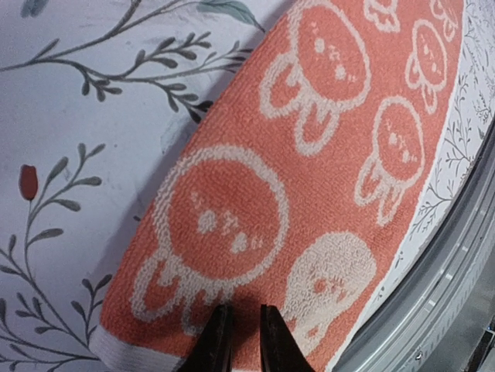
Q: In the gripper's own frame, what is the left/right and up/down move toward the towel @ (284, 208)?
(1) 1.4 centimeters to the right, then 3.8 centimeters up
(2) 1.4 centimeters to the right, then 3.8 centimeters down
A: 1
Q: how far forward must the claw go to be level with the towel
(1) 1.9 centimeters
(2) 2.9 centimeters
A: 1
